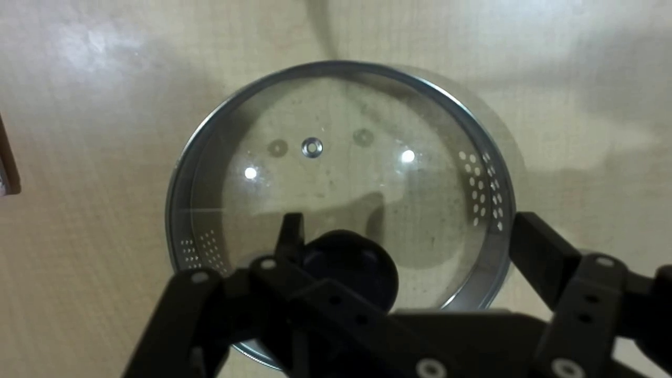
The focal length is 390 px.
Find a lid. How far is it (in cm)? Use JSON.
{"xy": [336, 179], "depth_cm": 24.9}
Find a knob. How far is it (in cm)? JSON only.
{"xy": [357, 262], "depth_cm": 18.0}
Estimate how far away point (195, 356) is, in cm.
8.1
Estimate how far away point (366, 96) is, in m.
0.232
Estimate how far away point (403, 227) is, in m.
0.259
